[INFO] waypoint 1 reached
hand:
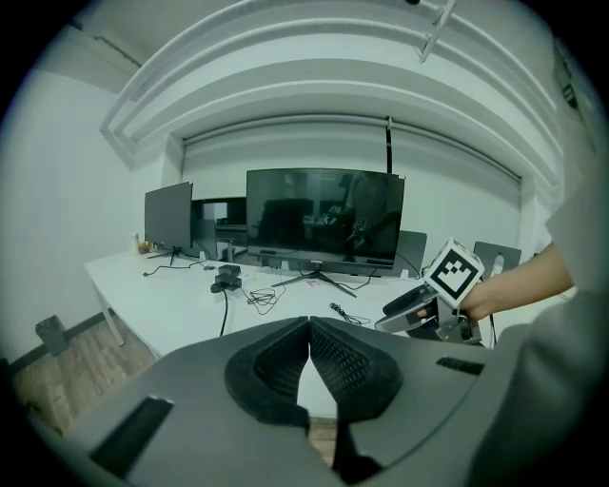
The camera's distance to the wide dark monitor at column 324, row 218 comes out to 529 mm.
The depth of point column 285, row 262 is 714 mm.
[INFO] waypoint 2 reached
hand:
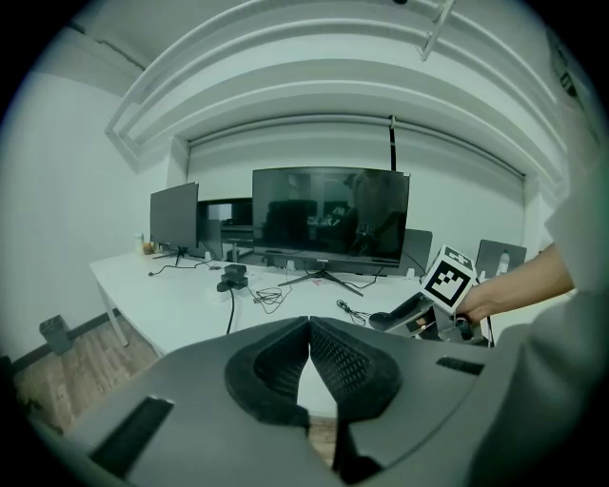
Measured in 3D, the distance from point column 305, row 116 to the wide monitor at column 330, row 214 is 852 mm.
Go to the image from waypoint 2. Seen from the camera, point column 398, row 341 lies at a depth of 63 mm.
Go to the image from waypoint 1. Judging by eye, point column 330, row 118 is 792 mm from the camera.
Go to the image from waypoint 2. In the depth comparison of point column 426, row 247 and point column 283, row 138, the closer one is point column 426, row 247.
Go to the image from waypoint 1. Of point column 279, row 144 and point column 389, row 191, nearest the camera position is point column 389, row 191.
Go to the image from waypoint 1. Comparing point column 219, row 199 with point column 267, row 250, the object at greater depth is point column 219, row 199.
